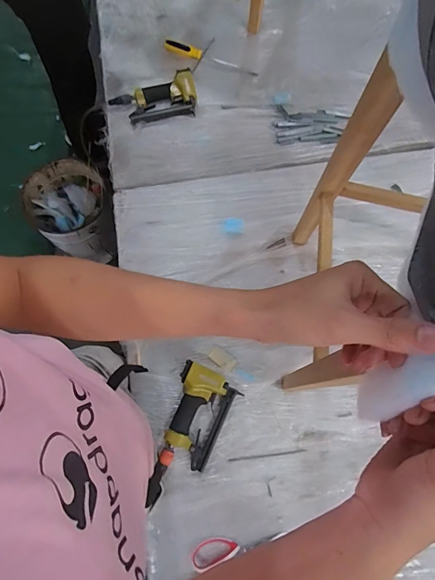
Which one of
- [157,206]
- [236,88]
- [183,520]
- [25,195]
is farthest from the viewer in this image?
[25,195]

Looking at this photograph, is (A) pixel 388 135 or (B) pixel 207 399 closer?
(B) pixel 207 399

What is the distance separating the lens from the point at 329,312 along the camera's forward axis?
240mm

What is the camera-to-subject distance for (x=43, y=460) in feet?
0.802

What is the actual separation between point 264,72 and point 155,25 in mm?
371

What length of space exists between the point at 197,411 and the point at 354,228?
1.947ft

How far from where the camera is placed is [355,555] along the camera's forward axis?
25.4 centimetres

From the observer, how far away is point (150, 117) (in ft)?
3.273

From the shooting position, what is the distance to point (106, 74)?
3.508 feet

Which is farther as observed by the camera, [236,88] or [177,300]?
[236,88]

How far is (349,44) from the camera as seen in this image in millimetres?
1105

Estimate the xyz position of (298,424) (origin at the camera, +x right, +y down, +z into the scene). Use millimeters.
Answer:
(173, 287, 775)

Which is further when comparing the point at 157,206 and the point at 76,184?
the point at 76,184

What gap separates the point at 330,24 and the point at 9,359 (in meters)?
1.350

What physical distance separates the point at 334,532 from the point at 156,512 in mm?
563

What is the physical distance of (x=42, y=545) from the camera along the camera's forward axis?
8.07 inches

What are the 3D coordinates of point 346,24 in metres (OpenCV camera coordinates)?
(0.404, -0.833, 1.141)

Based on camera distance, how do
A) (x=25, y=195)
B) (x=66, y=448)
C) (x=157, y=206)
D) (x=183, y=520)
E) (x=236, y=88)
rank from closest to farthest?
(x=66, y=448) < (x=183, y=520) < (x=157, y=206) < (x=236, y=88) < (x=25, y=195)

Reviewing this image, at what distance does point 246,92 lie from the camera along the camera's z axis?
102.4 cm

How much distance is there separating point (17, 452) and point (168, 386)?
588 mm

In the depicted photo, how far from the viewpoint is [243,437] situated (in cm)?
77.7

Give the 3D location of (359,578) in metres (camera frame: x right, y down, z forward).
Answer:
(0.097, 0.198, 0.249)

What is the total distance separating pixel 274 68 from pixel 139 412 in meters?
1.028
